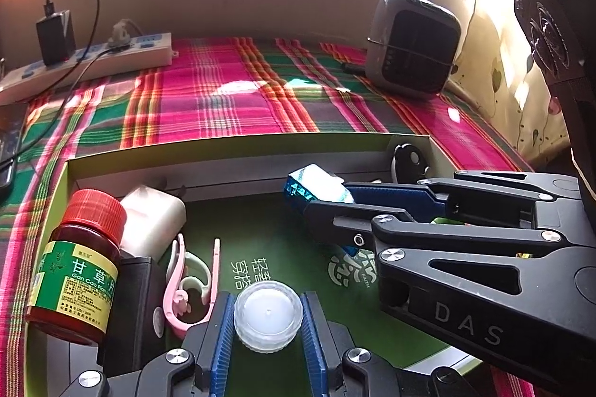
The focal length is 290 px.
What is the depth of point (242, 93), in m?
0.261
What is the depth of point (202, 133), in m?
0.212
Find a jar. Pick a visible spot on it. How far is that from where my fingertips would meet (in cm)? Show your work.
Where the fingertips would meet: pixel (263, 300), depth ~ 13.1 cm
Jar: pixel (268, 319), depth ~ 10.8 cm
Ahead = object depth - fingertip depth = 10.8 - 13.1 = -2.3 cm
Right of the fingertips ~ 0.2 cm
Down from the fingertips ~ 0.1 cm
Straight-line distance = sqrt(ahead**2 + right**2 + down**2) = sqrt((-2.3)**2 + 0.2**2 + 0.1**2) = 2.3 cm
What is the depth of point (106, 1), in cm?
31.7
